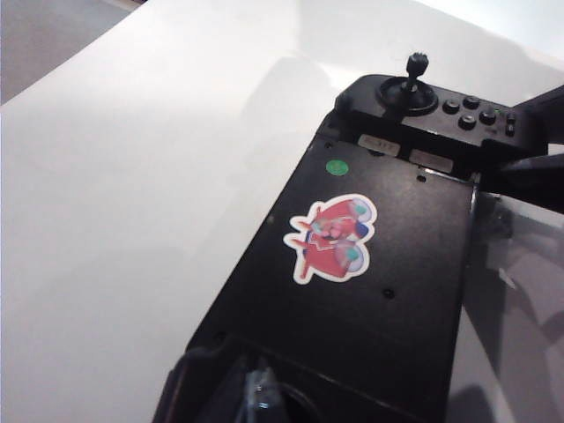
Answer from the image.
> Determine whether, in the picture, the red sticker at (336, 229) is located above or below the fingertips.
The red sticker at (336, 229) appears above the fingertips in the picture.
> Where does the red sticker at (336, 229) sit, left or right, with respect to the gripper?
Hmm, right.
